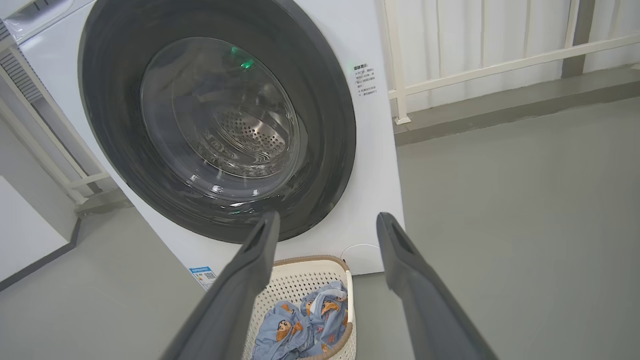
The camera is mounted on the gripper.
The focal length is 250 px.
Along the viewing direction, how far away is the spot at [87, 266] (centimeters)? Answer in JSON. -> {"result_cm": 104.2}
How far would I have to move to get from the spot at [119, 278] to the spot at [114, 84] in a straight line (centimeters)? Answer in JSON. -> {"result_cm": 85.1}
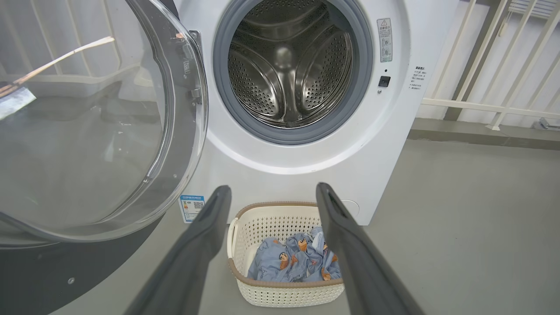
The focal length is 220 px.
Along the viewing direction, how far away is the spot at [437, 194] (centimeters)? Answer in JSON. -> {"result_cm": 86.1}
How far would I have to move to get from the spot at [458, 217] to the spot at [154, 63] in a straight line (centimeters)? Answer in JSON. -> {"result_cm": 99.5}
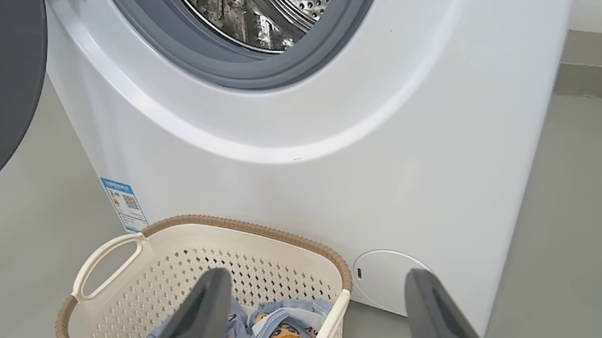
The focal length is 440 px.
Along the viewing direction, how far away is the spot at [237, 115] (centimeters)? Answer in JSON. -> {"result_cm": 48.2}
How far would I have to move to get from the spot at [411, 241] to the spot at [13, 288] in a straight line (centimeters)? Answer in JSON. -> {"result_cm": 60.3}
